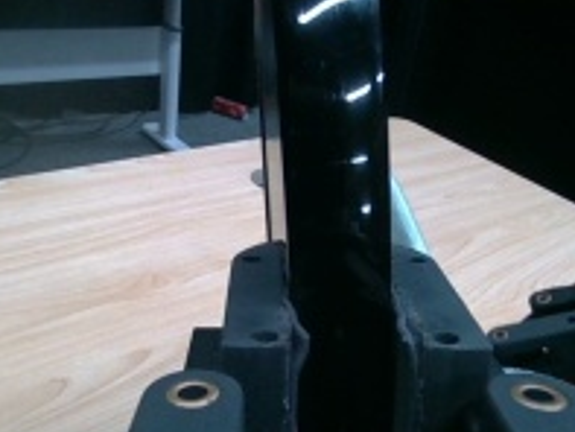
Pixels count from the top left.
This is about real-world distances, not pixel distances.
pixel x=313, y=150 to pixel x=77, y=21 dist: 189.8 centimetres
farther of pixel x=59, y=340 and pixel x=521, y=418: pixel x=59, y=340
camera range to pixel x=51, y=21: 176.3 centimetres
foreground pick, pixel x=234, y=7 vs pixel x=77, y=21: pixel x=77, y=21
range delta pixel x=132, y=237 minus pixel x=313, y=150: 36.9 centimetres
distance between pixel x=51, y=21 and pixel x=132, y=237: 152.1 centimetres
